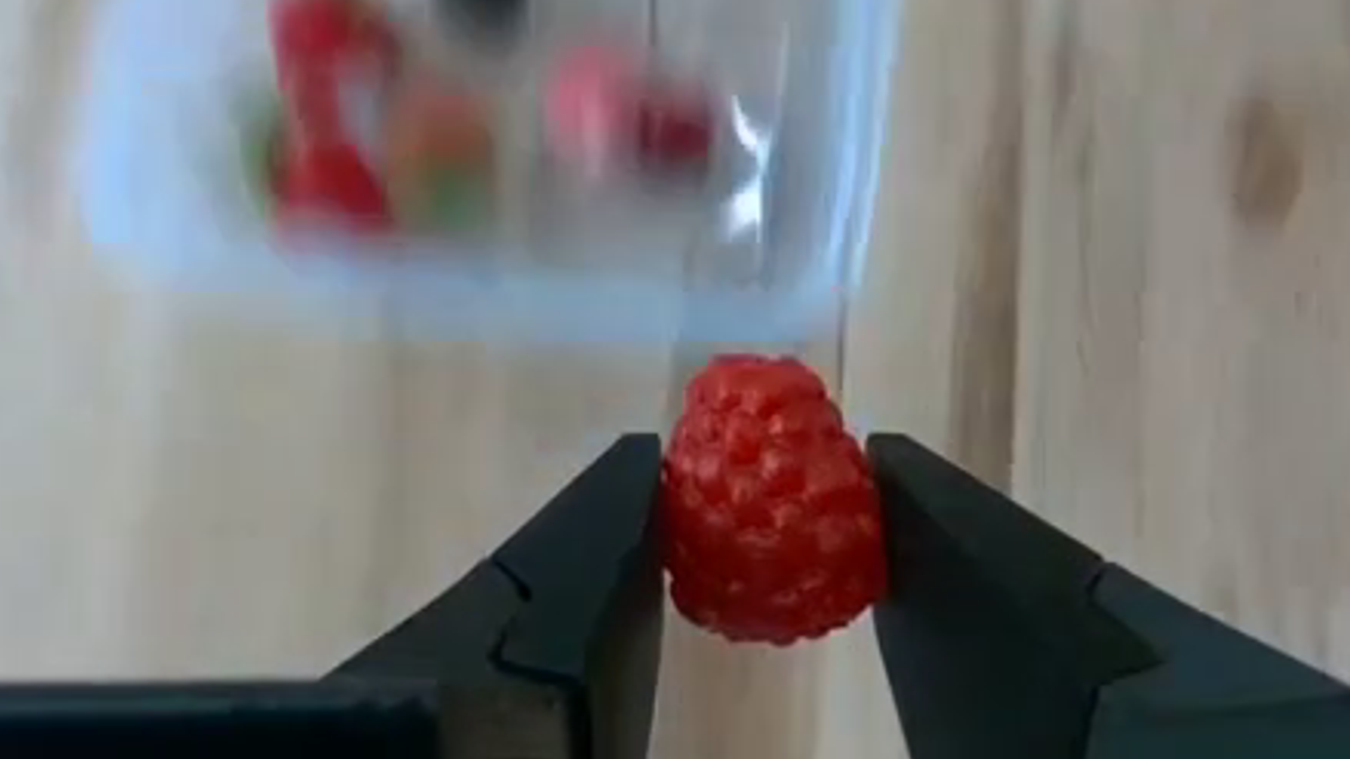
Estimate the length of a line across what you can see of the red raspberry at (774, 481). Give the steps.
Real size ≈ 2.7 cm
Edges: (774, 357), (774, 643)
Size in the image = 643 - 357 = 286 px
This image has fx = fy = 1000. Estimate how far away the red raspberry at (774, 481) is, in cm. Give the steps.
Distance from the camera = focal length · real size / size in the image = 1000 · 2.7 / 286 = 9.4 cm
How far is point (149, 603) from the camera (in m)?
0.244
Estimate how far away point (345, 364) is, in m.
0.254
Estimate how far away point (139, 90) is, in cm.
26.7
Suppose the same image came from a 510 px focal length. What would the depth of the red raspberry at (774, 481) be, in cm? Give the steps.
Distance from the camera = focal length · real size / size in the image = 510 · 2.7 / 286 = 4.8 cm
